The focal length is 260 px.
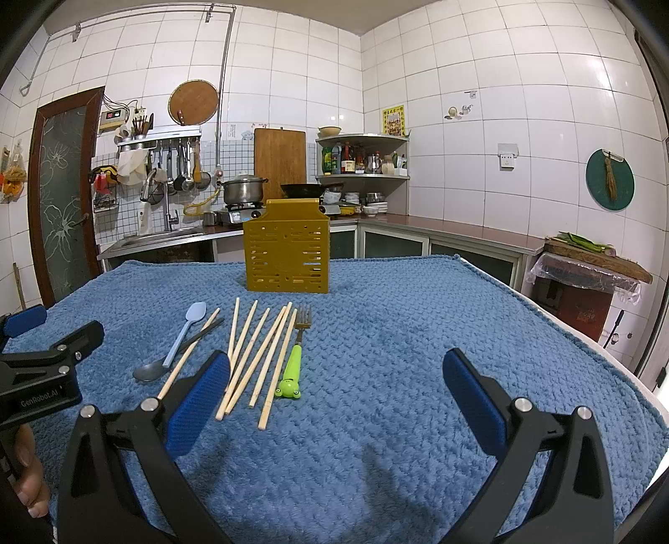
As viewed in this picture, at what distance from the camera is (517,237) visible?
1115 millimetres

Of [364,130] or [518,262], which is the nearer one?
[518,262]

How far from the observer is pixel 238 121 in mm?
1532

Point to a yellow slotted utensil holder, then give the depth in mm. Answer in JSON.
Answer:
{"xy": [287, 247], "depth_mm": 438}

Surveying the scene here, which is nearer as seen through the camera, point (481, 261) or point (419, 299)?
point (419, 299)

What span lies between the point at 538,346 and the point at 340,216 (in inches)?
60.80

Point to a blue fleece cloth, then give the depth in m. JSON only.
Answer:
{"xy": [417, 334], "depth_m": 0.322}

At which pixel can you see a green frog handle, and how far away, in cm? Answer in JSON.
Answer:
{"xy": [292, 364], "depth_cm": 25.3}

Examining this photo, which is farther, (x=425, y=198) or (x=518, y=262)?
(x=425, y=198)

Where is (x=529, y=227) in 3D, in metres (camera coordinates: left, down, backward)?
(-1.181, -0.292, -1.223)

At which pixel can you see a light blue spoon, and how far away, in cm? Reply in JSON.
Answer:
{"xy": [184, 333], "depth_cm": 29.0}

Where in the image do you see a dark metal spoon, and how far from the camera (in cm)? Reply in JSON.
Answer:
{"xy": [149, 372], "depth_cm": 20.8}

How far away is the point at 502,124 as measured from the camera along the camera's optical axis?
1.173 m

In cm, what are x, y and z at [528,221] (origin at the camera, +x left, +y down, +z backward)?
(-117.4, -32.7, -121.8)

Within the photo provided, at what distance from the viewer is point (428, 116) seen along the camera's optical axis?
1.603 meters

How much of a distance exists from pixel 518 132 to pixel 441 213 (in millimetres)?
842

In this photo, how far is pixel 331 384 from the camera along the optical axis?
237mm

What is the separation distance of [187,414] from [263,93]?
2132 mm

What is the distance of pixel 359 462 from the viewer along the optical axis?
15.0 centimetres

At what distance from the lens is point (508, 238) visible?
1.035 metres

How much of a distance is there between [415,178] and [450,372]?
2.028 m

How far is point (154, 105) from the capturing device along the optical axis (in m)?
1.125
